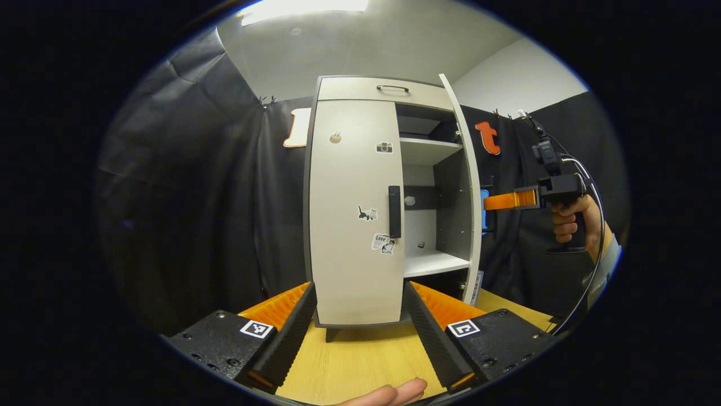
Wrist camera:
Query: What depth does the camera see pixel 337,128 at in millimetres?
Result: 483 millimetres
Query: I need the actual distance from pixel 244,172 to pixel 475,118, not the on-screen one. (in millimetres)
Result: 1390 millimetres
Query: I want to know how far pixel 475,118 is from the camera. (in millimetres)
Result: 830 millimetres
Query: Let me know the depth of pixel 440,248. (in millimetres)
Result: 736 millimetres
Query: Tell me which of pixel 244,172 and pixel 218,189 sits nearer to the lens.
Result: pixel 218,189
